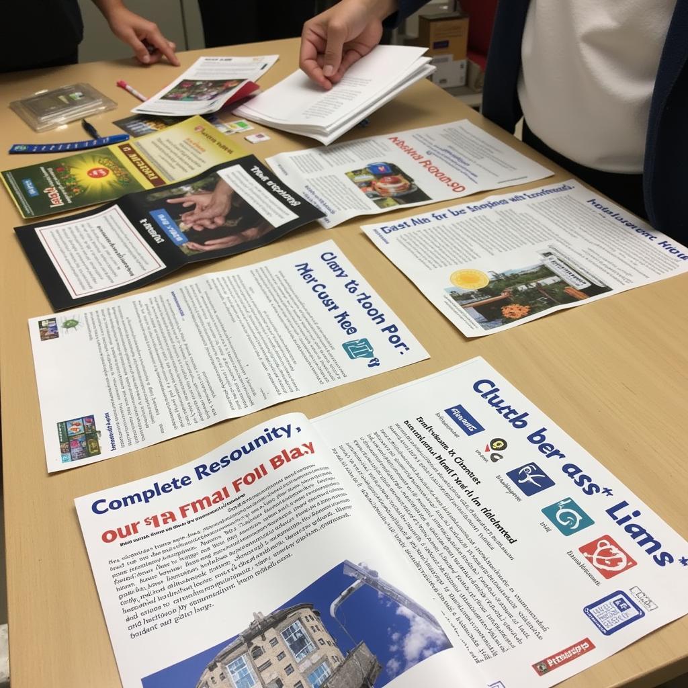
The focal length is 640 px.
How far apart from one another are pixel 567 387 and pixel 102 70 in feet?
3.82

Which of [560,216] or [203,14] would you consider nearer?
[560,216]

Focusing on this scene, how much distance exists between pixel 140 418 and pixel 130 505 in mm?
98

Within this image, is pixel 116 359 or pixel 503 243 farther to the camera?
pixel 503 243

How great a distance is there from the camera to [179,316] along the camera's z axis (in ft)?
2.31

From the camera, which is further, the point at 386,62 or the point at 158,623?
the point at 386,62

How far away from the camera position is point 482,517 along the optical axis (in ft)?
1.60

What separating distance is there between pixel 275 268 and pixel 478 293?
0.79 ft

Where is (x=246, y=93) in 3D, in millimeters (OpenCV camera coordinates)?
(-179, -458, 1171)

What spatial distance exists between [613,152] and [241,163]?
1.74 ft

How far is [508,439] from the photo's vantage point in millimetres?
547

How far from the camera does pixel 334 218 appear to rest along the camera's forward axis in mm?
861

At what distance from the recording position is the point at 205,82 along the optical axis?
1.23 meters

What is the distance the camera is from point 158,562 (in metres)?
0.47

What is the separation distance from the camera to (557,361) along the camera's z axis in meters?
0.63

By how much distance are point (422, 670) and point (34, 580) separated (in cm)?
28

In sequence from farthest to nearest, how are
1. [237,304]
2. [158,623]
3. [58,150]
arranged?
1. [58,150]
2. [237,304]
3. [158,623]

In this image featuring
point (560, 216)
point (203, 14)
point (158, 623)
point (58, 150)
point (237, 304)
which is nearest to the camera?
point (158, 623)

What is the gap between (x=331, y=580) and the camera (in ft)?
1.47

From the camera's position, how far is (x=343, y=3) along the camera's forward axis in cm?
113

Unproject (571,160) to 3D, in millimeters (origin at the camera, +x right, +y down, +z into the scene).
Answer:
(338, -273, 953)

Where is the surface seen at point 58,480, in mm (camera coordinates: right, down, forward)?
(-237, 114, 532)

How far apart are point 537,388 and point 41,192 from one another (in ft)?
2.45
